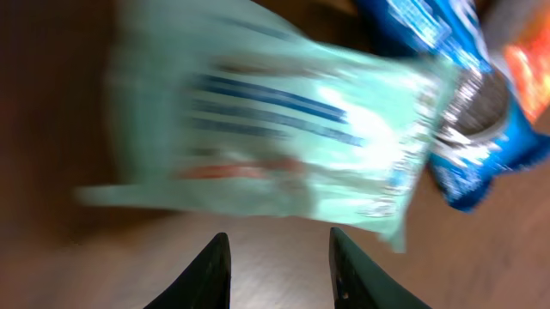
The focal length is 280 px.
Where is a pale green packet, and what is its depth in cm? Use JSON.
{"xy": [273, 124], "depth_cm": 8.7}
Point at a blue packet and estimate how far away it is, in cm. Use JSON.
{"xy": [421, 26], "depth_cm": 10.9}
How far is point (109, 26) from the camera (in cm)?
9.6
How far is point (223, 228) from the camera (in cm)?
11.8
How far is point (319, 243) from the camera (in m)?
0.135
